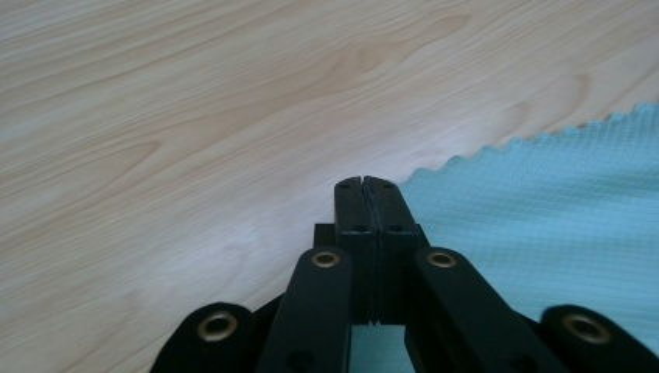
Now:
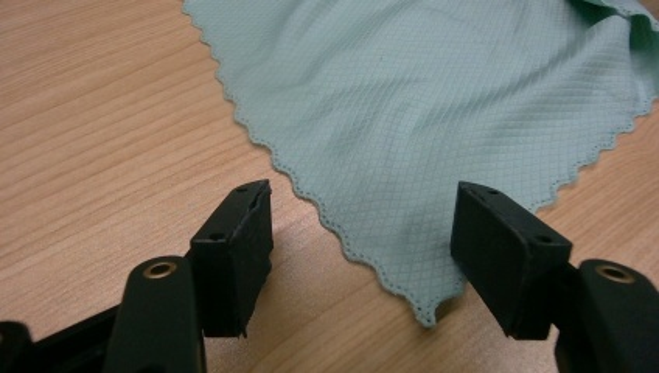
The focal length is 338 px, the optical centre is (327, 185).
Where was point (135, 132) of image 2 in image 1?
out of view
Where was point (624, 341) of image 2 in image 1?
on the gripper
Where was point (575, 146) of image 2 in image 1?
out of view
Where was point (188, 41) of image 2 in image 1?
out of view
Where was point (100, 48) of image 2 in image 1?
out of view
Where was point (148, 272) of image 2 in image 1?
on the gripper
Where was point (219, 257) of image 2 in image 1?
on the gripper
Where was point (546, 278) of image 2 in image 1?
on the gripper
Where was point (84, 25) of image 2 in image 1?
out of view
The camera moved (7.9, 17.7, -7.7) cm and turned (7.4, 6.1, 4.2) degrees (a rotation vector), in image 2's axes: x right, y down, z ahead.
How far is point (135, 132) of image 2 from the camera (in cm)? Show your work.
Same point in image 1: out of view, so can't triangulate
Estimated depth ≈ 13.0 cm
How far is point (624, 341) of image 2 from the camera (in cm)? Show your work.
Same point in image 1: it moves with the camera, so can't triangulate
Estimated depth ≈ 4.5 cm
